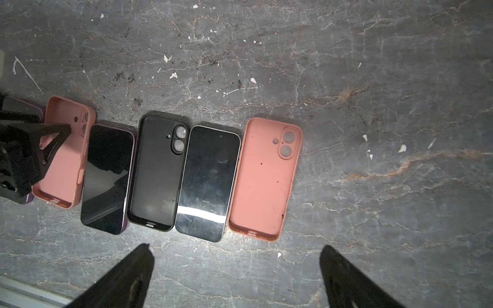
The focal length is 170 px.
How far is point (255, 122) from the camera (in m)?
0.23
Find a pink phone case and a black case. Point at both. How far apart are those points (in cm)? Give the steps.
Pink phone case: at (59, 188), depth: about 26.5 cm
Black case: at (158, 166), depth: about 25.1 cm
Offset in the image plane: about 16.3 cm
Depth offset = 26.5 - 25.1 = 1.4 cm
Total distance = sqrt(offset in the image plane^2 + depth offset^2) = sqrt(16.3^2 + 1.4^2) = 16.4 cm
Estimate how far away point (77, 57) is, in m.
0.25
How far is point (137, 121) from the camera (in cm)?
25.0
